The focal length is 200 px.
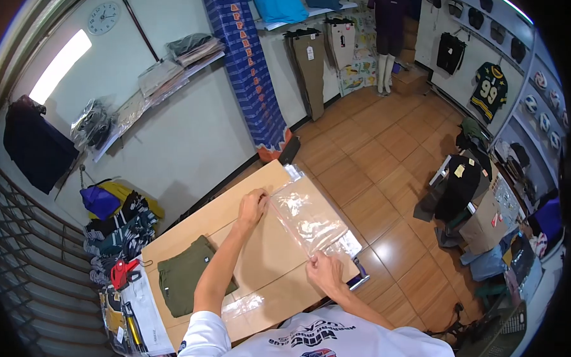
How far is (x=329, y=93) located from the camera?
2067 millimetres

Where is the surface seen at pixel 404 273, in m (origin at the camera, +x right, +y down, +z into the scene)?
(0.953, 0.740, 1.203)

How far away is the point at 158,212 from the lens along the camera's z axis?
4.817 feet

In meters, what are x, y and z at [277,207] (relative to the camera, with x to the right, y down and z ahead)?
(-0.026, 0.094, 0.636)

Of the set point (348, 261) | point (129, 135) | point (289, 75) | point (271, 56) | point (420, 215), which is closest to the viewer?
point (348, 261)

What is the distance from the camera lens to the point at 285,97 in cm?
180.9

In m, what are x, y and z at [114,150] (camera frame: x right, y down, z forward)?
(-1.327, -0.225, 1.082)

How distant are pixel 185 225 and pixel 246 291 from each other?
33.7 cm

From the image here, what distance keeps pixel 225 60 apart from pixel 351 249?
1.34 metres

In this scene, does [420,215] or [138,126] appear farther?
[420,215]

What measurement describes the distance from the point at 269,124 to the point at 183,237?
1.24 metres

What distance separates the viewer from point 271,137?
5.483 feet

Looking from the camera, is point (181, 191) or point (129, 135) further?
point (181, 191)

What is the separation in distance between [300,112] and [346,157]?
67.7 centimetres

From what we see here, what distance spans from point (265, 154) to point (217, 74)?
817 mm

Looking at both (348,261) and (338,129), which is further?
(338,129)

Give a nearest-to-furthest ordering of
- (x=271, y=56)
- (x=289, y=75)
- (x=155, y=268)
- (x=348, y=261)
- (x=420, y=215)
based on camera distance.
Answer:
1. (x=348, y=261)
2. (x=155, y=268)
3. (x=420, y=215)
4. (x=271, y=56)
5. (x=289, y=75)

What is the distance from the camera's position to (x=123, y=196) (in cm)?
105.2

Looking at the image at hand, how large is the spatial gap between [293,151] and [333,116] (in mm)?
633

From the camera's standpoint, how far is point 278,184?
0.70 meters

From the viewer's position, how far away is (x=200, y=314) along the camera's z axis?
0.28 m

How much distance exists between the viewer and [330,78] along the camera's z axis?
199.2 cm

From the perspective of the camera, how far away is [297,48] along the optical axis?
1.32m
